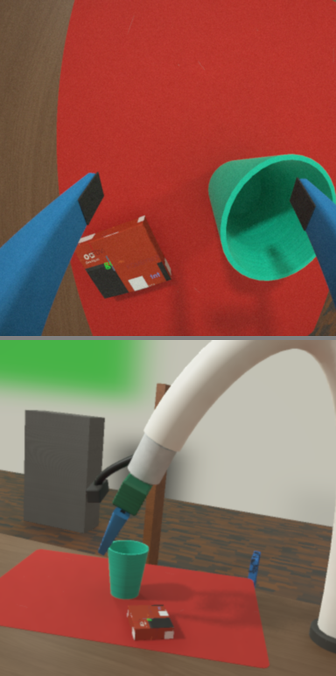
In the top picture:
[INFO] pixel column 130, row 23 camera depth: 18.5 centimetres.
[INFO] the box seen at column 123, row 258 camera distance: 19.1 centimetres.
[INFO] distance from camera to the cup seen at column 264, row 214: 18.3 centimetres.
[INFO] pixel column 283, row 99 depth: 19.5 centimetres.
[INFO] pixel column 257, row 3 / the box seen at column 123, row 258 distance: 29.6 centimetres.
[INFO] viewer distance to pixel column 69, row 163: 20.1 centimetres.
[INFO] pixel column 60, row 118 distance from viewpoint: 19.6 centimetres.
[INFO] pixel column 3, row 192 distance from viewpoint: 20.5 centimetres.
